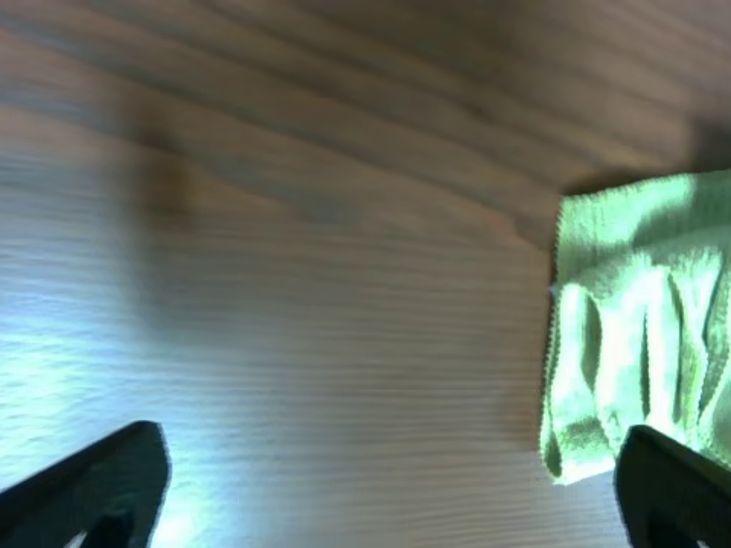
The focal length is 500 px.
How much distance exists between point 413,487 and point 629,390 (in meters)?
0.093

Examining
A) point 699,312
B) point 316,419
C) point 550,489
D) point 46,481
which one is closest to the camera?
point 46,481

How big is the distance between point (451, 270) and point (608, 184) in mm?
72

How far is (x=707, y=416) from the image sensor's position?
0.649 feet

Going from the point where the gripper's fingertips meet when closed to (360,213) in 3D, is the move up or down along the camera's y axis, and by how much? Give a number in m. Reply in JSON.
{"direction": "up", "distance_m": 0.053}

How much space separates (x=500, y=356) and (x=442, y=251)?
50 mm

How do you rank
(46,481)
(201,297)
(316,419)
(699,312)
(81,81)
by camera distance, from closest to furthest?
(46,481)
(81,81)
(201,297)
(316,419)
(699,312)

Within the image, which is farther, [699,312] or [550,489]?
[550,489]

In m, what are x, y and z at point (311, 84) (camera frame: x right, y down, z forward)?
(-0.015, -0.055, 0.143)

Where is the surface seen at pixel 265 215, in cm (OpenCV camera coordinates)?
(-2.9, -1.7, 14.7)

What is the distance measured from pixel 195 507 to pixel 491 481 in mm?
113

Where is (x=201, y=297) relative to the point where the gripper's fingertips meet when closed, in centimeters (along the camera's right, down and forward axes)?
(-5.1, -2.7, 5.2)

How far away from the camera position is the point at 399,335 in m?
0.171

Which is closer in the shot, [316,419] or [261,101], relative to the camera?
[261,101]

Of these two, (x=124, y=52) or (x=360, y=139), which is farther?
(x=360, y=139)

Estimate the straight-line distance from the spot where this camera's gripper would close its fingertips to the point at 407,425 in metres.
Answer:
0.088

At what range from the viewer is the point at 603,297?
0.585 ft

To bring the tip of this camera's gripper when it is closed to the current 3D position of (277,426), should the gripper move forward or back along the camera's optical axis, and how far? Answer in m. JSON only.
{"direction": "forward", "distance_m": 0.069}

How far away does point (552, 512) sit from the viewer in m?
0.216

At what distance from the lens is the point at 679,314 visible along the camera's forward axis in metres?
0.191

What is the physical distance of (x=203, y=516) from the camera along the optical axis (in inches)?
6.39

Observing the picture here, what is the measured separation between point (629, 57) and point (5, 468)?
0.240 m

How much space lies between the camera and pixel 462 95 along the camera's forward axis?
0.519 ft

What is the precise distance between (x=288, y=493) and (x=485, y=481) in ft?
0.264

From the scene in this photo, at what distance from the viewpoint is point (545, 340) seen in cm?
19.2

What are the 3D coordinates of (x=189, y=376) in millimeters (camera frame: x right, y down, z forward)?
(-53, 31, 151)

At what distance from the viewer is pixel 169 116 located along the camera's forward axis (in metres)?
0.134
